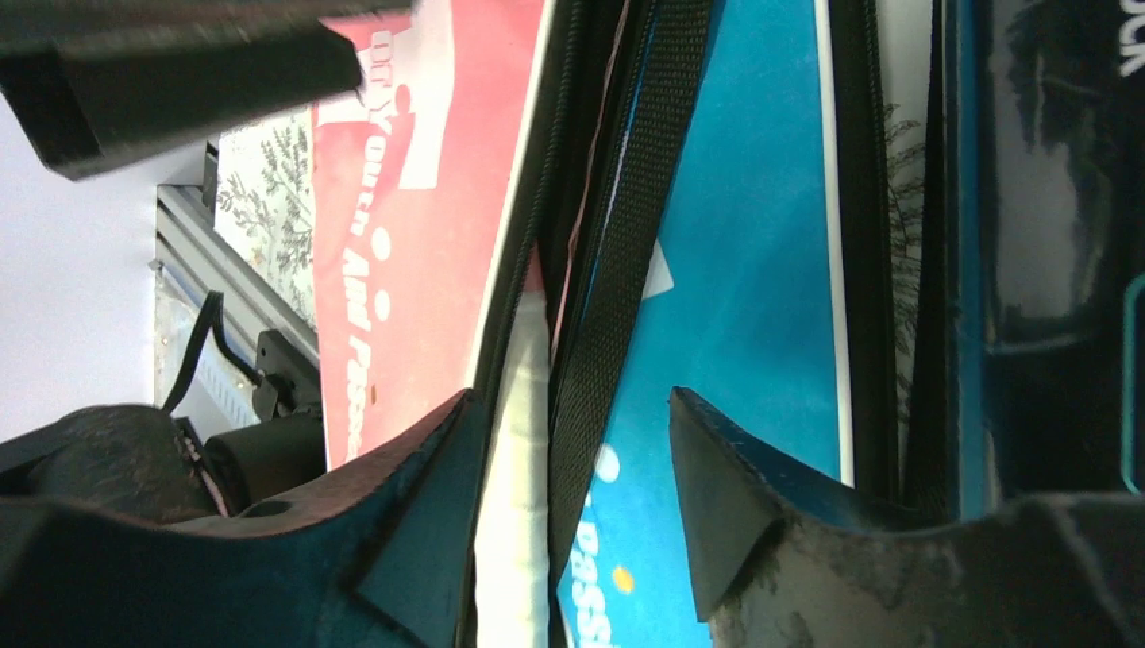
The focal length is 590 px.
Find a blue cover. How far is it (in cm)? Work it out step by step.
Position in the image: (733, 338)
Edges: (641, 309), (836, 362)
Apparent span = √((836 − 641)² + (362 − 309)²) = 202 px
True span ≈ 5.5 cm
Distance from the camera = focal length × true span ÷ apparent span = 590 × 5.5 ÷ 202 = 16.1 cm
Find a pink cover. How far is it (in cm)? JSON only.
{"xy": [415, 138], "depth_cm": 20.7}
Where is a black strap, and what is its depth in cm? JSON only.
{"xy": [678, 34], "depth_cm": 15.1}
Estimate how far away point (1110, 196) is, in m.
0.084
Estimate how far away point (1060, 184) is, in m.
0.089
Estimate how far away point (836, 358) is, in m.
0.144
